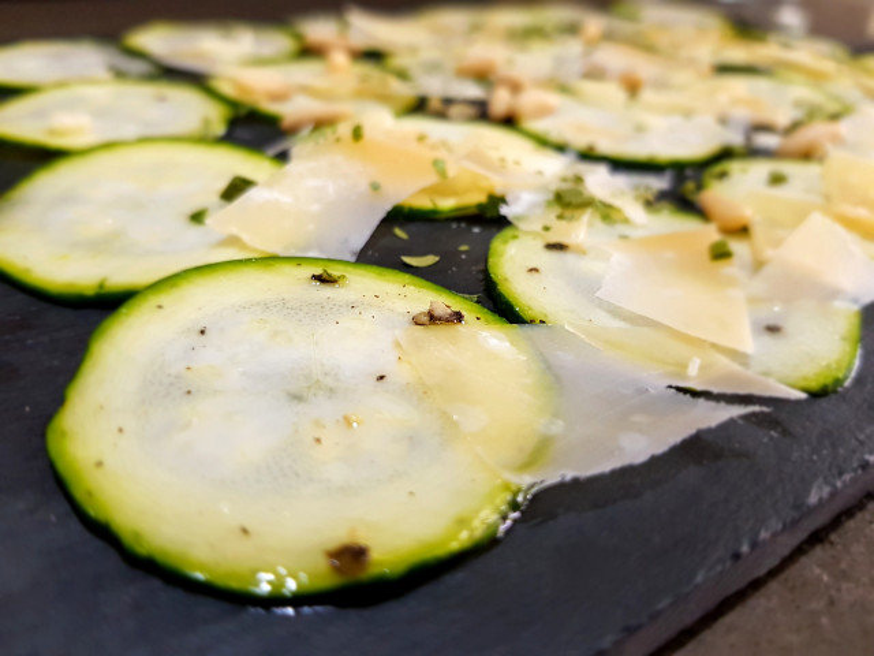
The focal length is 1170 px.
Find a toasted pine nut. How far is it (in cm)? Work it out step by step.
Position in the image: (314, 118)
Opposite edges: (280, 125), (351, 111)
Size in the image = sqrt((351 - 280)^2 + (125 - 111)^2) = 72 px
Physical size: about 1.2 cm
Depth = focal length * physical size / size in the image = 1170 * 1.2 / 72 = 19.5 cm
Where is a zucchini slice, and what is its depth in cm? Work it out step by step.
Position in the image: (277, 431)
Opposite edges: (64, 406), (531, 447)
Size in the image = sqrt((531 - 64)^2 + (447 - 406)^2) = 469 px
Physical size: about 4.5 cm
Depth = focal length * physical size / size in the image = 1170 * 4.5 / 469 = 11.2 cm
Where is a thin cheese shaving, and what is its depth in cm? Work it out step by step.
Position in the image: (333, 190)
Opposite edges: (227, 234), (434, 146)
Size in the image = sqrt((434 - 227)^2 + (234 - 146)^2) = 225 px
Physical size: about 3.0 cm
Depth = focal length * physical size / size in the image = 1170 * 3.0 / 225 = 15.6 cm
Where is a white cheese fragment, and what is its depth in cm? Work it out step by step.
Position in the image: (576, 413)
Opposite edges: (402, 358), (751, 410)
Size in the image = sqrt((751 - 402)^2 + (410 - 358)^2) = 353 px
Physical size: about 3.6 cm
Depth = focal length * physical size / size in the image = 1170 * 3.6 / 353 = 11.9 cm
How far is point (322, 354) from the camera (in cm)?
12.2
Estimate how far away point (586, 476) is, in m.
0.116
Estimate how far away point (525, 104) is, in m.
0.199
